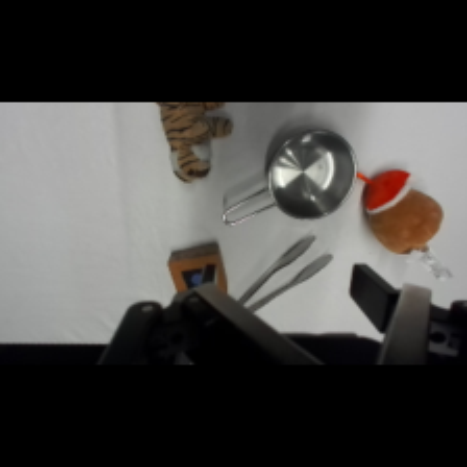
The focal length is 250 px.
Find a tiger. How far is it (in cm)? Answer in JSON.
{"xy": [190, 136], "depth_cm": 34.0}
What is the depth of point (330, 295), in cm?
52.9
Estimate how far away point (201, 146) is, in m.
0.361
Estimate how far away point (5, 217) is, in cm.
43.4
